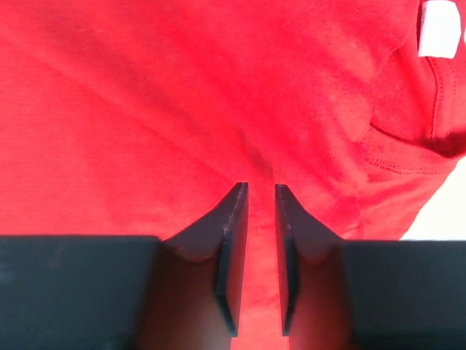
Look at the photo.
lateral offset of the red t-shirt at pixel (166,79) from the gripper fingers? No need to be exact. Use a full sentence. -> I need to move sideways to line up with the red t-shirt at pixel (166,79), and the move is 0.04 m left.
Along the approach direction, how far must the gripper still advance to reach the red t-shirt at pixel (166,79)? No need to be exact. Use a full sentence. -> Projected onto the approach axis, the distance from the fingertips to the red t-shirt at pixel (166,79) comes to 0.03 m.
